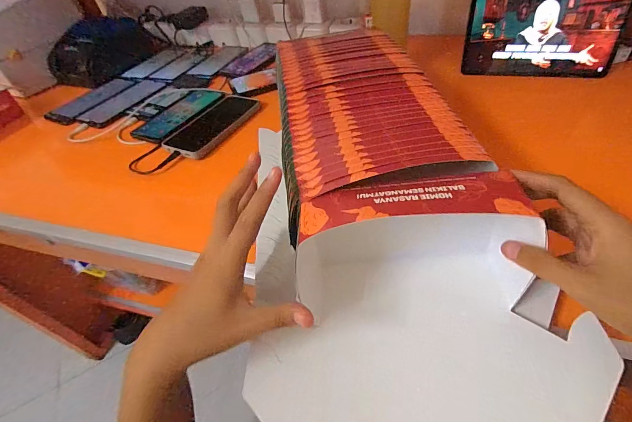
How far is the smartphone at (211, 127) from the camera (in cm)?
55.1
